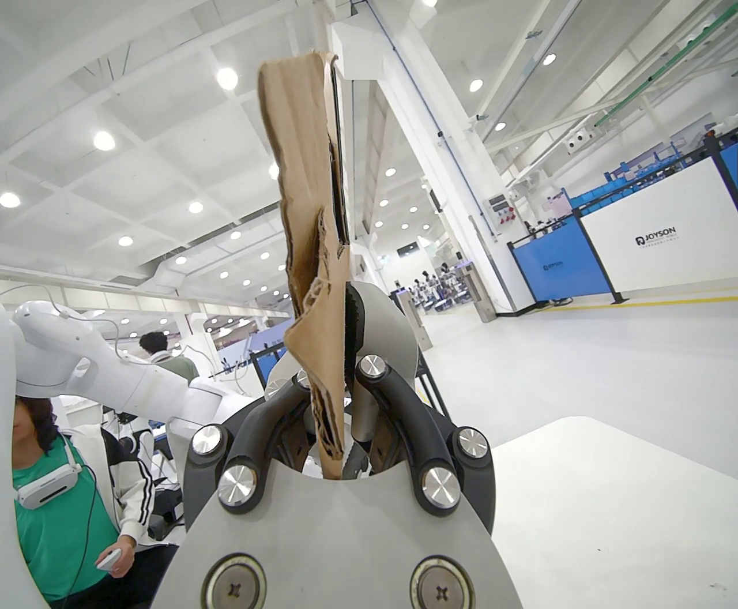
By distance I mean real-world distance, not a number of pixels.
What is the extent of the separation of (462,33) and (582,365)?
4271mm

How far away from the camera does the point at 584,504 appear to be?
35.6 cm

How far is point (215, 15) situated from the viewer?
2341mm

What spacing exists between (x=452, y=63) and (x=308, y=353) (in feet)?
17.189

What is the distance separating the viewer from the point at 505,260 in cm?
343.2

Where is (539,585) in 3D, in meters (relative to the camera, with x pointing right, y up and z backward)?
(0.219, -0.338, -0.288)

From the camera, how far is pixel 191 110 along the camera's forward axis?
9.780ft

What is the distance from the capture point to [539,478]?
43.5 centimetres

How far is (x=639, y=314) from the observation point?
2289mm

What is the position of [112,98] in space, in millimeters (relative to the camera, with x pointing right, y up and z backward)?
(-2271, 1860, -2506)

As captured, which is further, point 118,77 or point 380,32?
point 380,32

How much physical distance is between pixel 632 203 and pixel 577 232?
0.749 m

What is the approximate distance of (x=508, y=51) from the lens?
4004 mm

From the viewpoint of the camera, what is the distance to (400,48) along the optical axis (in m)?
3.072

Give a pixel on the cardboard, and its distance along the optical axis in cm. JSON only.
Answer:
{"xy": [304, 189], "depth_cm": 6.3}

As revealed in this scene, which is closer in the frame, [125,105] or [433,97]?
[125,105]

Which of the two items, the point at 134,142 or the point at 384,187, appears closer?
the point at 134,142

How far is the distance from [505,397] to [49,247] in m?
5.556
